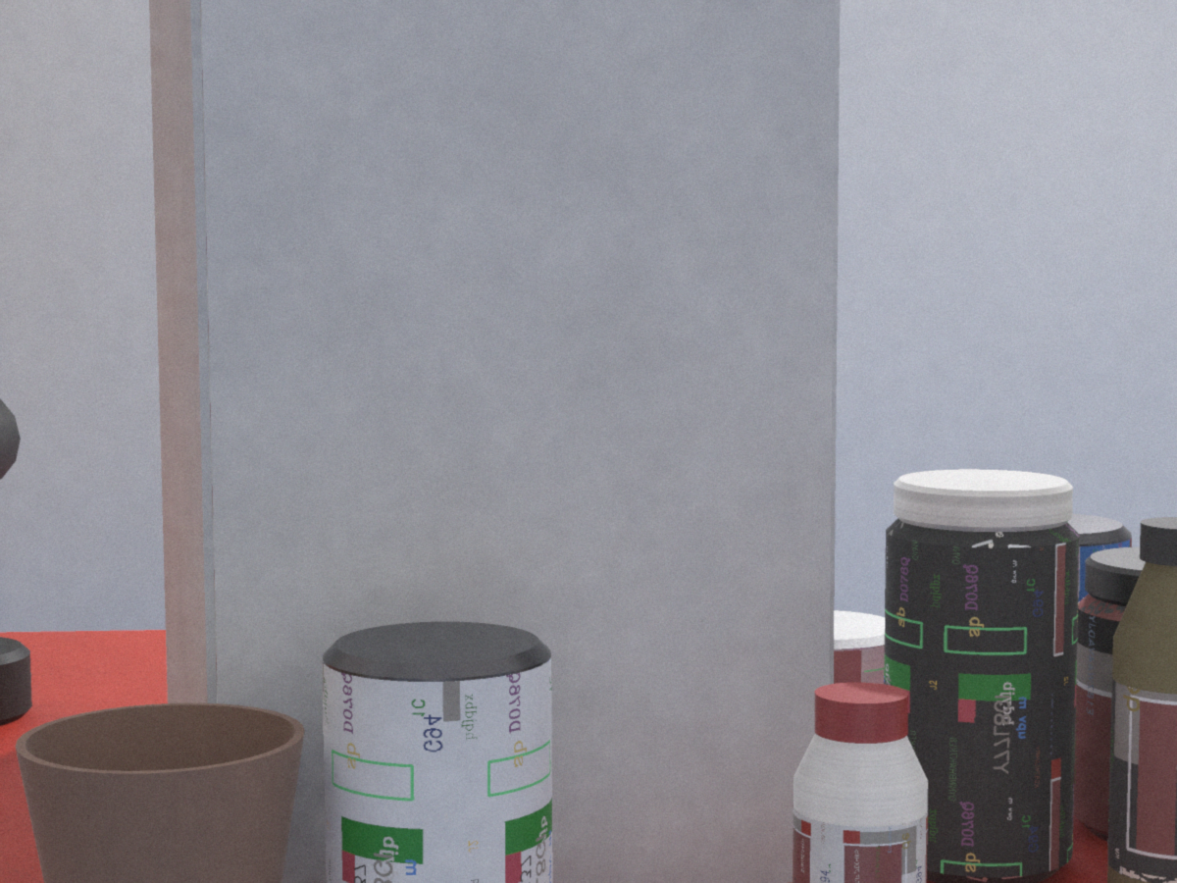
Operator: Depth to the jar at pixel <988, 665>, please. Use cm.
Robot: approx. 75.7 centimetres
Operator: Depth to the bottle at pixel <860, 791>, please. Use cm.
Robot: approx. 66.0 centimetres
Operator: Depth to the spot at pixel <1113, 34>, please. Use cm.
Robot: approx. 399.5 centimetres
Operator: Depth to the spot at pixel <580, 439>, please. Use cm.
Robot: approx. 74.0 centimetres
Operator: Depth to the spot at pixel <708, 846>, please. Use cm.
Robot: approx. 76.9 centimetres
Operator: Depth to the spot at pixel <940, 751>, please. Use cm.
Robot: approx. 76.6 centimetres
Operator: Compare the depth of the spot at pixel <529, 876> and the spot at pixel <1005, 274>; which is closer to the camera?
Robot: the spot at pixel <529, 876>
